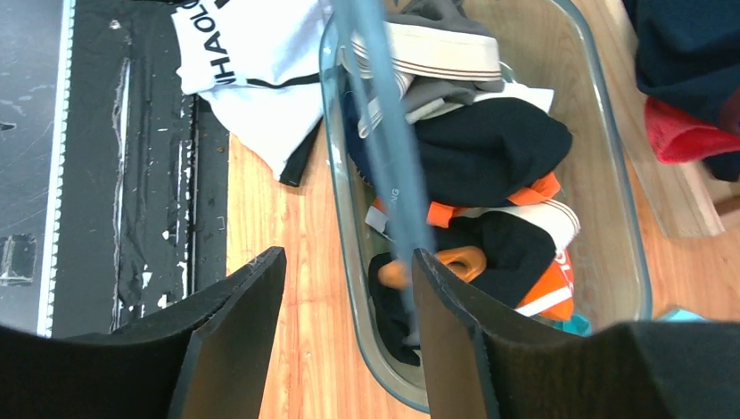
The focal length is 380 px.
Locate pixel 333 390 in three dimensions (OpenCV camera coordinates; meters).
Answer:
(-0.035, 0.172, 0.364)

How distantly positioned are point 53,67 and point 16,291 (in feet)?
0.710

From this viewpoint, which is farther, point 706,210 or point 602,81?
point 706,210

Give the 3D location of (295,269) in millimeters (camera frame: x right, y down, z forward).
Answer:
(-73, 59, 374)

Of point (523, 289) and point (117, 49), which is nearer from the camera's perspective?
point (523, 289)

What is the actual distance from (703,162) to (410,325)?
0.388 meters

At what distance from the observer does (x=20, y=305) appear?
0.340 m

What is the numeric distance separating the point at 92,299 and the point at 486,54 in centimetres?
40.8

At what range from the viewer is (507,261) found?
289mm

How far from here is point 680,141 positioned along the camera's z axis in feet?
1.042

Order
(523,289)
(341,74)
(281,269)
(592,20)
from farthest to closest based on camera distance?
(592,20)
(341,74)
(523,289)
(281,269)

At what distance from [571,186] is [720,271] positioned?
0.655ft

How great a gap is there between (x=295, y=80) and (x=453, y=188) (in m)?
0.194

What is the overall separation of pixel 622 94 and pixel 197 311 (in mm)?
468

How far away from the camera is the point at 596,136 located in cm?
34.6

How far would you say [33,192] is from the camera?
0.352 m

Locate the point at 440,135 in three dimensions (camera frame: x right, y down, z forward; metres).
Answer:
(0.058, -0.061, 0.314)

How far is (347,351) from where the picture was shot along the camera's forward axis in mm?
369

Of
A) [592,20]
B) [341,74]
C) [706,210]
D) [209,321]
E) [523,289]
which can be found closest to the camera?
[209,321]

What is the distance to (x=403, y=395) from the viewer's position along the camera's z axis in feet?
0.953

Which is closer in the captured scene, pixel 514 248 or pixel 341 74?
pixel 514 248

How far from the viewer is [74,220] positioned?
35.3cm

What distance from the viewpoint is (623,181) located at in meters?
0.330
